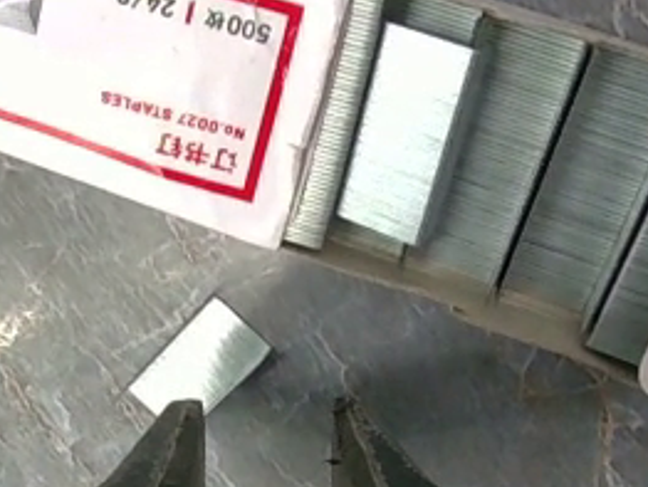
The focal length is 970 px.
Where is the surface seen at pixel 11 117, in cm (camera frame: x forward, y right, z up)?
(13.0, -4.2, 1.7)

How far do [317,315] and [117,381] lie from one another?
3.9cm

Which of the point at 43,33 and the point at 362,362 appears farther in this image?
the point at 362,362

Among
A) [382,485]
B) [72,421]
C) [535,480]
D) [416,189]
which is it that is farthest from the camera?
[72,421]

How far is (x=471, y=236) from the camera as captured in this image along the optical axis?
5.09 inches

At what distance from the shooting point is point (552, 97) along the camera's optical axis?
121mm

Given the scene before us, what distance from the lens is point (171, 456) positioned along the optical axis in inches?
4.55

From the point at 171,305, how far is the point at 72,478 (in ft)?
0.144

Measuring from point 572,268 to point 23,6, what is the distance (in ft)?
0.252

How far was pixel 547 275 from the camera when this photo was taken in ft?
0.419

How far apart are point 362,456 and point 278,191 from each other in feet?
0.119

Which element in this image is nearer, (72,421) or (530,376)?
(530,376)

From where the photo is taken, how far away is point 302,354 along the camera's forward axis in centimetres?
15.0

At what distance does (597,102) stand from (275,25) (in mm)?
40

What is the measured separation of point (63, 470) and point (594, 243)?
0.103 meters

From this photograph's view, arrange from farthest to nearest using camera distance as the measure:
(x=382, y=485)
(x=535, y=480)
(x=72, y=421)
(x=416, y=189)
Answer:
(x=72, y=421)
(x=535, y=480)
(x=416, y=189)
(x=382, y=485)

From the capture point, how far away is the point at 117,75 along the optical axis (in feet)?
0.402

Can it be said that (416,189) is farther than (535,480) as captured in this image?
No

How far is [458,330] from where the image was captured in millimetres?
141

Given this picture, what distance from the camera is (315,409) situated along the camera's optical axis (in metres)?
0.152

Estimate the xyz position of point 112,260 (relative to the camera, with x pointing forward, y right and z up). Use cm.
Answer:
(15.3, -3.4, -0.3)

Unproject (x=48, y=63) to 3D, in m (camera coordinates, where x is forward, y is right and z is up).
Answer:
(0.123, -0.035, 0.023)

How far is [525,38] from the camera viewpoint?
0.392 ft
